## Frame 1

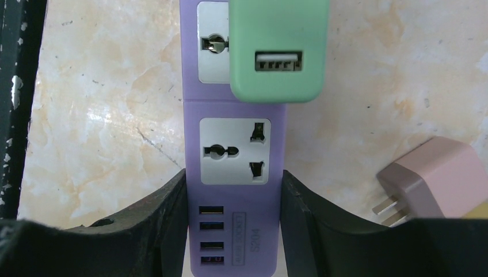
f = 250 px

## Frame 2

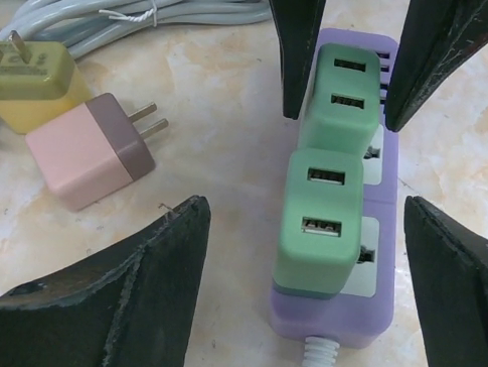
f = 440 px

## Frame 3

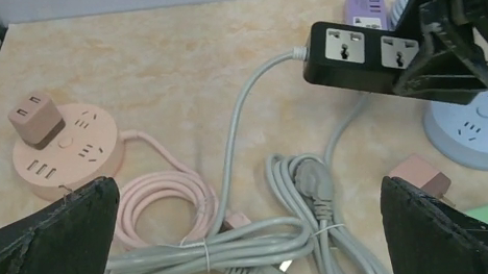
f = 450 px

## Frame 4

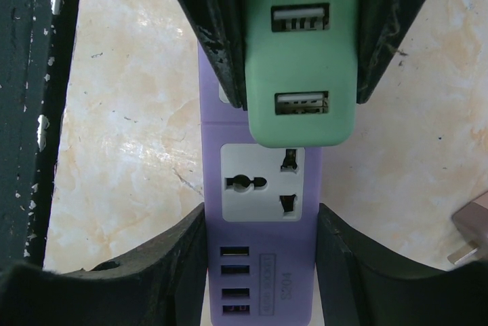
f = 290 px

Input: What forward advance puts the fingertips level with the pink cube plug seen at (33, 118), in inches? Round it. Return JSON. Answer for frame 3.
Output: {"value_in": 8}
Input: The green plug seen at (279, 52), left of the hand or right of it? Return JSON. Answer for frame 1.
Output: {"value": "right"}
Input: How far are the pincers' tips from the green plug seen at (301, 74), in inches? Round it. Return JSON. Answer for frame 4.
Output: {"value_in": 4}
